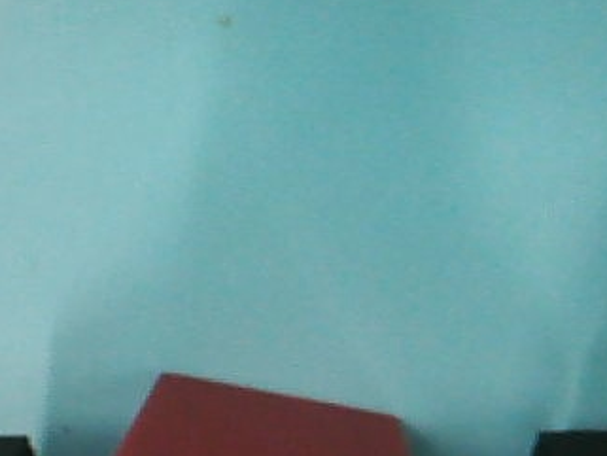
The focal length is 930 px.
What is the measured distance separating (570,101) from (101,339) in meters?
0.08

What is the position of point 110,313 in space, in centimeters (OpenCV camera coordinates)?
(-2.9, 1.3, 14.0)

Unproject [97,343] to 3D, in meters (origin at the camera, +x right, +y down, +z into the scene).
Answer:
(-0.031, 0.017, 0.139)

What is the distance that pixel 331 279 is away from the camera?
13.7cm

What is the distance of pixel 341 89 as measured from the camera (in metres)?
0.14

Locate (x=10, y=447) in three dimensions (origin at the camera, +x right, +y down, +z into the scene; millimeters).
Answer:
(-35, 26, 110)

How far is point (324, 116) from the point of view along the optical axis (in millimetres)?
141

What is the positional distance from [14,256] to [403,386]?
6.3cm

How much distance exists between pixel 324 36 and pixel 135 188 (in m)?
0.04

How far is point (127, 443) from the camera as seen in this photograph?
4.58 inches

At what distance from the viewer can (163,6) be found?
14.0 cm

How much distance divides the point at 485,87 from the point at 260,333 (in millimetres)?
49

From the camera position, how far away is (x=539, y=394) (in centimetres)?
14.2

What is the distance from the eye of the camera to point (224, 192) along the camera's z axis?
0.14 meters

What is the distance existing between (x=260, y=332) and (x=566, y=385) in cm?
4.6

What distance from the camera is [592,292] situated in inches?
5.30

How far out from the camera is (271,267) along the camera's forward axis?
5.41 inches

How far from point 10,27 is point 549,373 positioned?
0.315 ft
